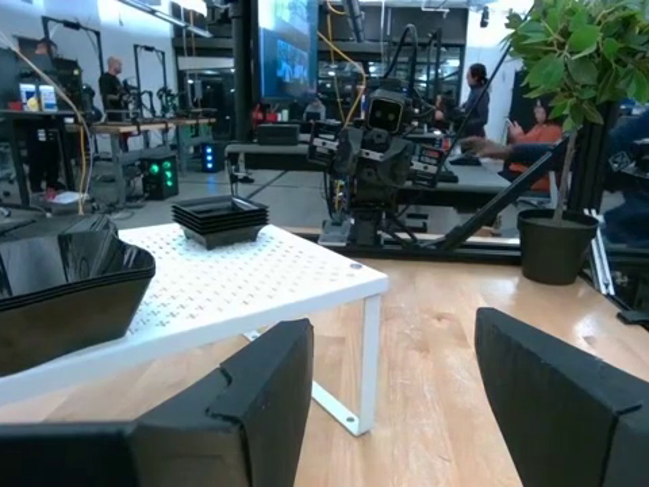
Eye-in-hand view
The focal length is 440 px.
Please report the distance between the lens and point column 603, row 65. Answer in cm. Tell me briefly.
51.1 cm.
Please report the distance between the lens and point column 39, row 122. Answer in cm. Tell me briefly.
381.4 cm.
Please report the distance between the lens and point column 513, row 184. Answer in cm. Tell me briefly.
71.3 cm.
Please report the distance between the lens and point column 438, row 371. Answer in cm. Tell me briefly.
43.2 cm.
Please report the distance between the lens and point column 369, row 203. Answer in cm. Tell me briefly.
75.6 cm.
